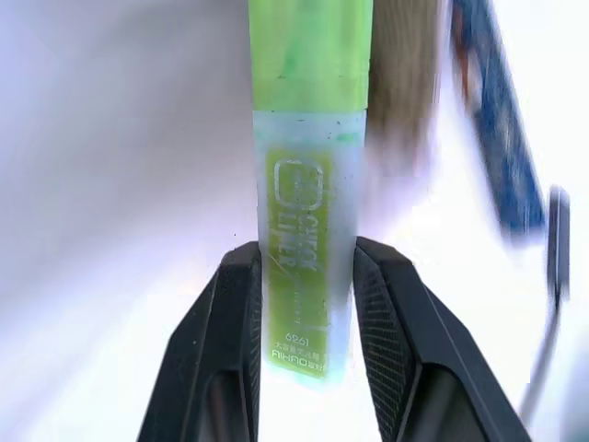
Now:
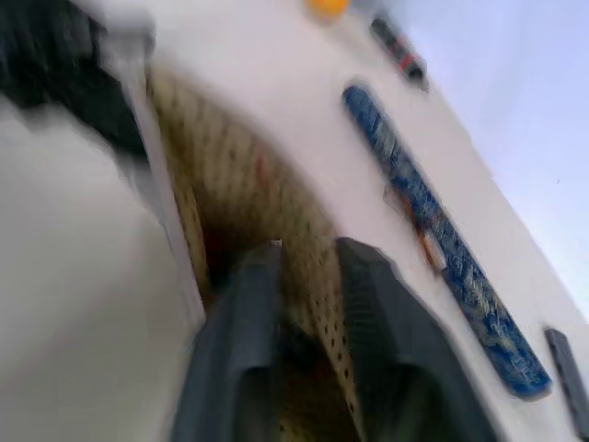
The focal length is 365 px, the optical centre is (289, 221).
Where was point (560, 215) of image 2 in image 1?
out of view
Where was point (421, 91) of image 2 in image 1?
out of view
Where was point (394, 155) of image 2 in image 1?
out of view
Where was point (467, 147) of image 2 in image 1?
out of view
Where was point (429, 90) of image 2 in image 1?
out of view
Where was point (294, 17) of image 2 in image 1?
out of view
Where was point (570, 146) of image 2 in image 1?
out of view
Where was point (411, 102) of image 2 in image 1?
out of view
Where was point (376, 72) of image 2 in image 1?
out of view
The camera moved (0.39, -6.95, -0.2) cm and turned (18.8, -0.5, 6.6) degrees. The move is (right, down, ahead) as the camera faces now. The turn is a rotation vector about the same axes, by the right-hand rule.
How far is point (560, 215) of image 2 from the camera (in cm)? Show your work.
In image 1: out of view, so can't triangulate
Depth by eye ~ 51.7 cm
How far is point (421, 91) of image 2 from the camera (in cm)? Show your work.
In image 1: out of view, so can't triangulate
Depth by eye ~ 57.7 cm
